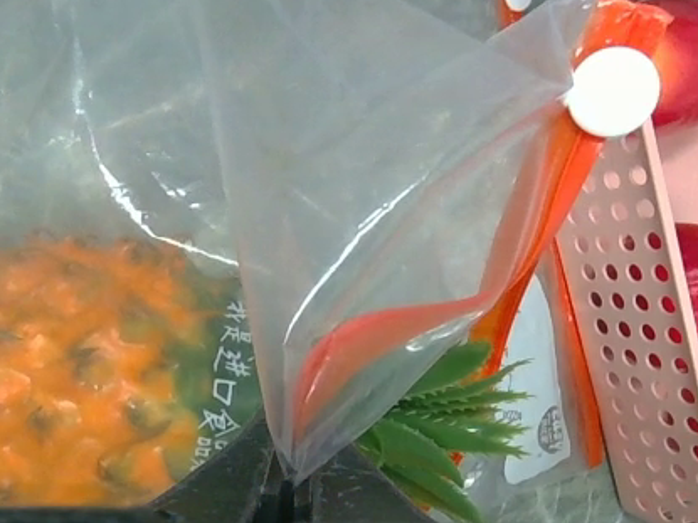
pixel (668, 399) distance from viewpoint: 30.5 centimetres.
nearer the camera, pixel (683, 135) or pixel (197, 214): Pixel (197, 214).
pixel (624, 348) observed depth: 32.3 centimetres.
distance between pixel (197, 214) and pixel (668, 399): 23.2 centimetres.
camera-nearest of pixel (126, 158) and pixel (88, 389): Pixel (88, 389).
